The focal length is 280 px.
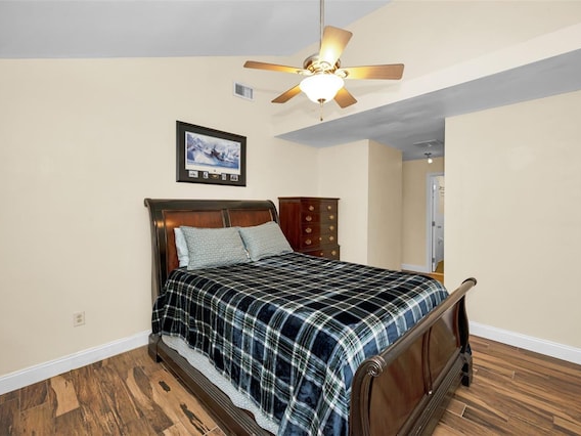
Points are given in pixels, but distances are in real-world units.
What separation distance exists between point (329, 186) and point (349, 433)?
381cm

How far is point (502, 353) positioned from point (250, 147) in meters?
3.50

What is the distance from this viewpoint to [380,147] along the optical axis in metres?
4.35

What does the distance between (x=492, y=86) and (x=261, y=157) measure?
2604 millimetres

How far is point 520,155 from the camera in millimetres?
2630

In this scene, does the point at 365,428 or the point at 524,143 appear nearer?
the point at 365,428

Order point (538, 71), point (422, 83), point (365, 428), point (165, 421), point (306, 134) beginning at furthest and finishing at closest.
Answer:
1. point (306, 134)
2. point (422, 83)
3. point (538, 71)
4. point (165, 421)
5. point (365, 428)

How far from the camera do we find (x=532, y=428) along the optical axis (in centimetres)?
162

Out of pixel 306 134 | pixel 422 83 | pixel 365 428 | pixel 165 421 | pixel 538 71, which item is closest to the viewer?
pixel 365 428

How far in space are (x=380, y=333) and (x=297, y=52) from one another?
12.4 ft

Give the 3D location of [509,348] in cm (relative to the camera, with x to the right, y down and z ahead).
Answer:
(212, 126, 259)

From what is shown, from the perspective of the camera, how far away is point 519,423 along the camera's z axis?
5.45 ft

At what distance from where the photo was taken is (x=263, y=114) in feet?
12.4

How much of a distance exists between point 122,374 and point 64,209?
1407 millimetres

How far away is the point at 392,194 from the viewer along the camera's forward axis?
4.76 meters

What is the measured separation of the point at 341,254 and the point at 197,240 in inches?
102

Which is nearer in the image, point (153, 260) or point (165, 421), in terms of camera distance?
point (165, 421)

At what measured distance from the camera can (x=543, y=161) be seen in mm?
2501

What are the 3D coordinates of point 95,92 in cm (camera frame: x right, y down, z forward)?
(-167, -108, 242)

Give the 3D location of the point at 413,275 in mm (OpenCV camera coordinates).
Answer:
(950, 443, 2089)

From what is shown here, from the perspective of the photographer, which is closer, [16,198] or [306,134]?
[16,198]

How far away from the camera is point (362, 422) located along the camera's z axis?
1.03 meters

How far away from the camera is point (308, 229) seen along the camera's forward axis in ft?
12.9
